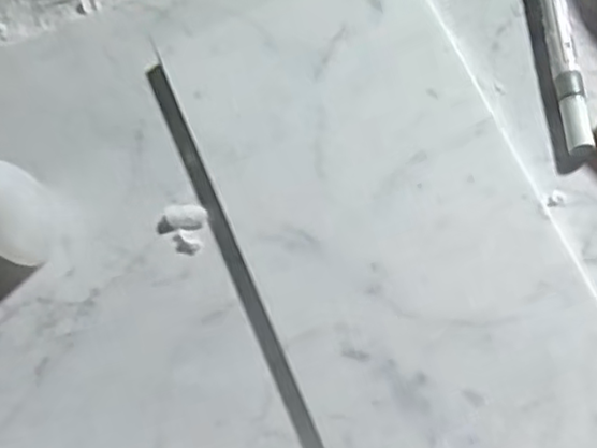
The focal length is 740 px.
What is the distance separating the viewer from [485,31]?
0.417 metres

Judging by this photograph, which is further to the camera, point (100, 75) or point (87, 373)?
point (100, 75)

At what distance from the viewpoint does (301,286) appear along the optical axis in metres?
0.372

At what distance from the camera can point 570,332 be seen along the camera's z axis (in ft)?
1.113

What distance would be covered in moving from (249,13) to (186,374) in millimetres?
207

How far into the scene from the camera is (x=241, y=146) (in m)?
0.404

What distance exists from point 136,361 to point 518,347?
0.623 feet

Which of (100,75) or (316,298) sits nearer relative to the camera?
(316,298)

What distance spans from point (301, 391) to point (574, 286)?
0.143m

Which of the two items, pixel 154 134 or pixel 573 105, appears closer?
pixel 573 105

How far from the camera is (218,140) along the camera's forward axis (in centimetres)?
40.7

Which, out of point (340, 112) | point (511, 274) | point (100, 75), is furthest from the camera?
point (100, 75)

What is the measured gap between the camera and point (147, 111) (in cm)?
43.3

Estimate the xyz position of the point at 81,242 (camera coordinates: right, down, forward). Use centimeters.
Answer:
(-11.3, 1.0, 41.1)

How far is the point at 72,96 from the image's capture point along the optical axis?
0.443 m

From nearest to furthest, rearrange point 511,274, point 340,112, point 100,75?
1. point 511,274
2. point 340,112
3. point 100,75

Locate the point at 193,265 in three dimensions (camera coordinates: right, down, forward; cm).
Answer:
(-5.3, 2.2, 39.7)

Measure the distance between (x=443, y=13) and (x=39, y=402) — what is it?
0.302m

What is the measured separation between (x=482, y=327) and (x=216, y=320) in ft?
0.444

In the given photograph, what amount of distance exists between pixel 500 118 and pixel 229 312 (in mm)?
178

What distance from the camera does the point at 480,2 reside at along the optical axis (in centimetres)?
42.4

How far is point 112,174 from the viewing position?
42.1 cm

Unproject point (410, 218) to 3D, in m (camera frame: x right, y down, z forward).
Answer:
(0.058, -0.003, 0.374)
